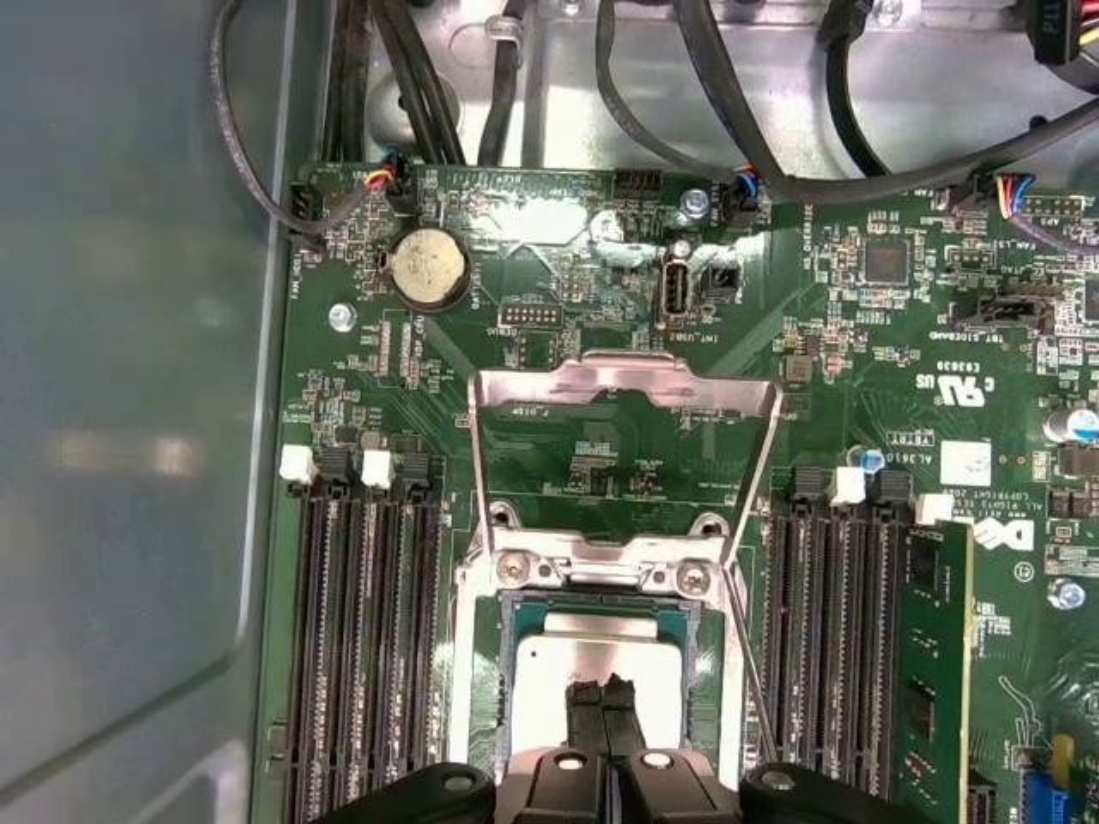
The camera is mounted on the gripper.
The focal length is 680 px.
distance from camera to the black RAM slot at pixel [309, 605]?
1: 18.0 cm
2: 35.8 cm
1
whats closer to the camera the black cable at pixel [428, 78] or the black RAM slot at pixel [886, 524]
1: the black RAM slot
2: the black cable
1
